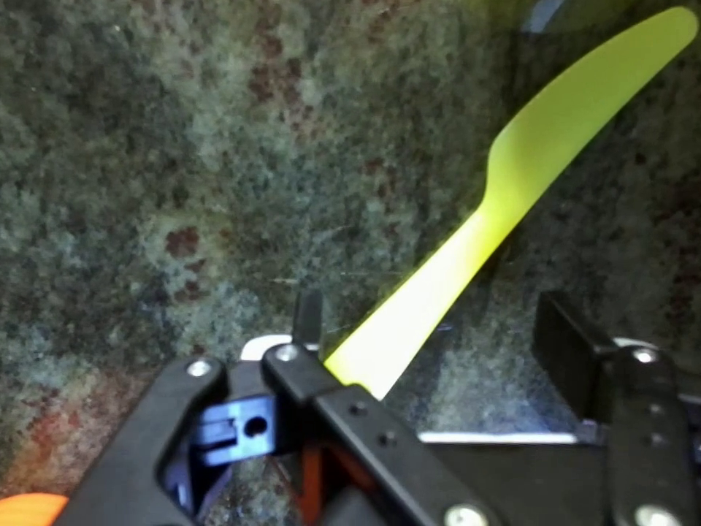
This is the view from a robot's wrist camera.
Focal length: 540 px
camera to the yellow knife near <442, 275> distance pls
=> Approximately 17.4 cm.
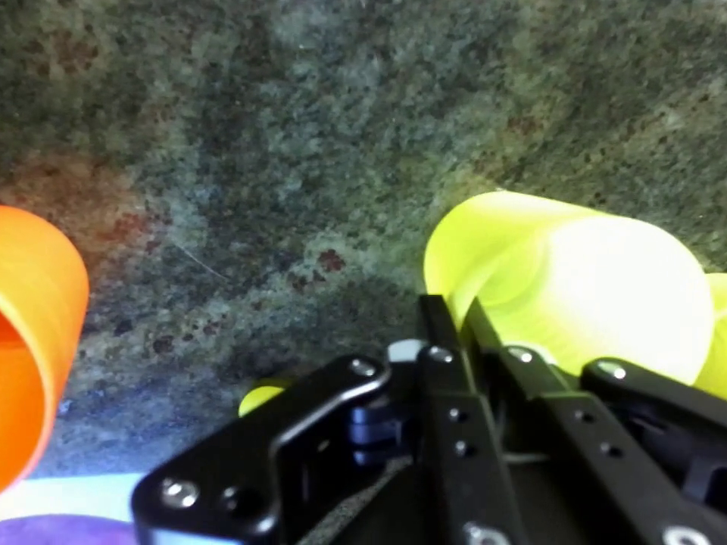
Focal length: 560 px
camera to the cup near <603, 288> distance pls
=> Approximately 19.8 cm.
